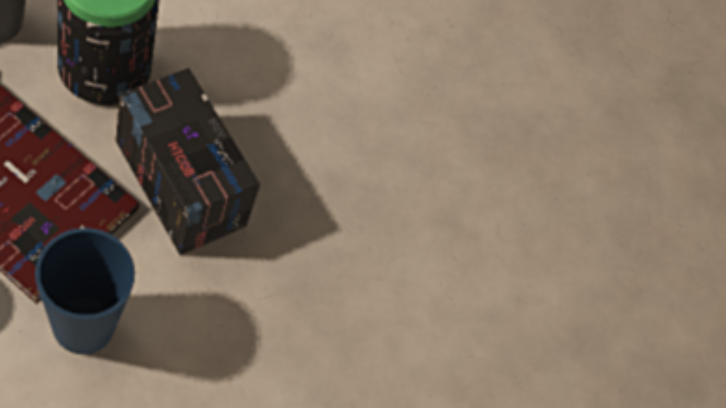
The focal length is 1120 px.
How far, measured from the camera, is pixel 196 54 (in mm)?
1026

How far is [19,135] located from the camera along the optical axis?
0.930 meters

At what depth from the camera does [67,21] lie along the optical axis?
0.885 m

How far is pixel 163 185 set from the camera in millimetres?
889

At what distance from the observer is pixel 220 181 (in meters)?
0.881

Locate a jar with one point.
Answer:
(106, 21)

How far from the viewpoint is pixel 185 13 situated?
104.5 cm

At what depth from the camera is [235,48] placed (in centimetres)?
103.9
